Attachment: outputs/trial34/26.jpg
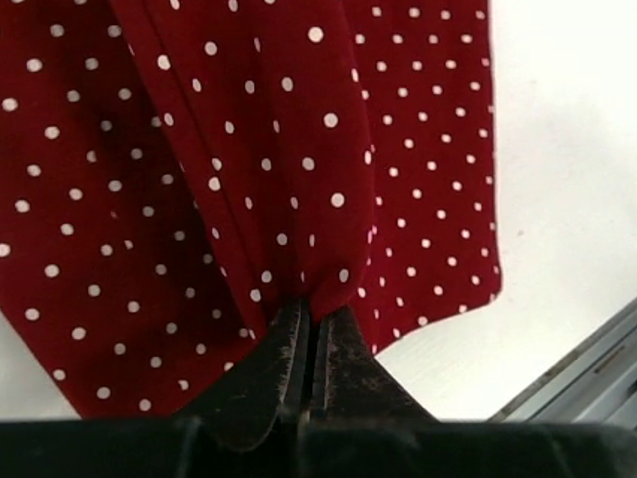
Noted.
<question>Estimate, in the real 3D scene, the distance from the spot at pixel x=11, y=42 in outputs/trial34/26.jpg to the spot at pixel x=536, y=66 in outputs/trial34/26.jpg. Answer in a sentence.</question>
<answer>The Euclidean distance from the spot at pixel x=11, y=42 in outputs/trial34/26.jpg to the spot at pixel x=536, y=66 in outputs/trial34/26.jpg measures 21.2 centimeters.</answer>
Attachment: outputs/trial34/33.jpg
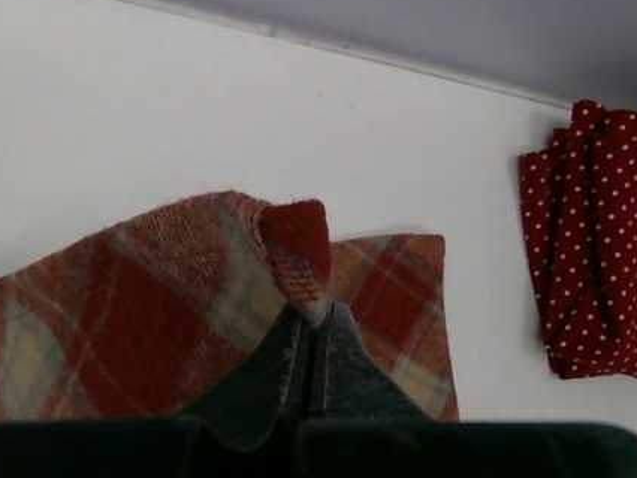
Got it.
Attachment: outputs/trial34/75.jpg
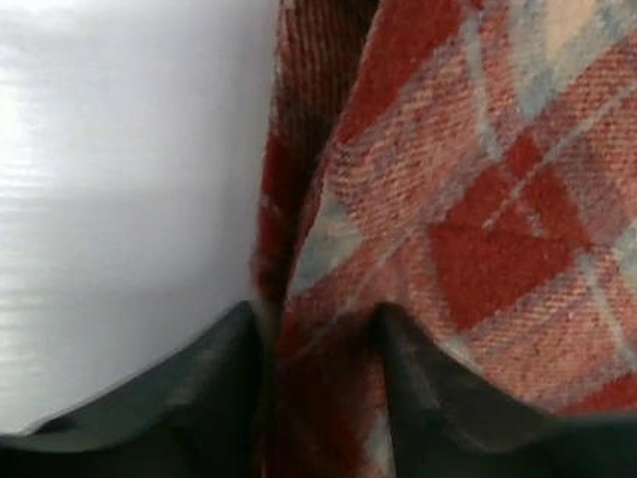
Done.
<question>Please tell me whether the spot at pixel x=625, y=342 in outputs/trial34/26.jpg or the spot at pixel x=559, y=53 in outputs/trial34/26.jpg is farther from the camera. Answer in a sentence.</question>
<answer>In terms of distance to the camera, between the spot at pixel x=625, y=342 in outputs/trial34/26.jpg and the spot at pixel x=559, y=53 in outputs/trial34/26.jpg the larger belongs to the spot at pixel x=625, y=342 in outputs/trial34/26.jpg.</answer>
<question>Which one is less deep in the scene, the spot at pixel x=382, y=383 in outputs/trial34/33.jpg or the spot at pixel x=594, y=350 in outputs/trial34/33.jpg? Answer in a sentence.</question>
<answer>The spot at pixel x=382, y=383 in outputs/trial34/33.jpg and the spot at pixel x=594, y=350 in outputs/trial34/33.jpg differ in depth, and the closer of them is the spot at pixel x=382, y=383 in outputs/trial34/33.jpg.</answer>
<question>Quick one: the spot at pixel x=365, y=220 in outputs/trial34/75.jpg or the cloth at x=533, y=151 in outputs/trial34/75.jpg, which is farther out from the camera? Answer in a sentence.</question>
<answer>In terms of distance to the camera, between the cloth at x=533, y=151 in outputs/trial34/75.jpg and the spot at pixel x=365, y=220 in outputs/trial34/75.jpg the larger belongs to the cloth at x=533, y=151 in outputs/trial34/75.jpg.</answer>
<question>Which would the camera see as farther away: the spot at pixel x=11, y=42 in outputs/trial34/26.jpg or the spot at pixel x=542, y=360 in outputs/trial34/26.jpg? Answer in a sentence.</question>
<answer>Checking the spot at pixel x=11, y=42 in outputs/trial34/26.jpg against the spot at pixel x=542, y=360 in outputs/trial34/26.jpg, the farther from the camera turns out to be the spot at pixel x=542, y=360 in outputs/trial34/26.jpg.</answer>
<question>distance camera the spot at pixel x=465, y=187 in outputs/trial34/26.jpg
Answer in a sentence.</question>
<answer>Looking through the camera, the spot at pixel x=465, y=187 in outputs/trial34/26.jpg is about 22.9 centimeters away.</answer>
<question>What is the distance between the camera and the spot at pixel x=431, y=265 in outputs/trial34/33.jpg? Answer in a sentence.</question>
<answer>The distance from the camera to the spot at pixel x=431, y=265 in outputs/trial34/33.jpg comes out to 40.4 centimeters.</answer>
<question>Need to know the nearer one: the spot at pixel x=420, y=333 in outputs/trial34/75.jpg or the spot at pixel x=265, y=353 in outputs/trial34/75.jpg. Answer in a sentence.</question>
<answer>Comparing the spot at pixel x=420, y=333 in outputs/trial34/75.jpg with the spot at pixel x=265, y=353 in outputs/trial34/75.jpg, the nearer to the camera is the spot at pixel x=420, y=333 in outputs/trial34/75.jpg.</answer>
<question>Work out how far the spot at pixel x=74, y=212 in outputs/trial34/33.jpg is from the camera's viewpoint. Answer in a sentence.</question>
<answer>The distance from the camera to the spot at pixel x=74, y=212 in outputs/trial34/33.jpg comes out to 31.1 centimeters.</answer>
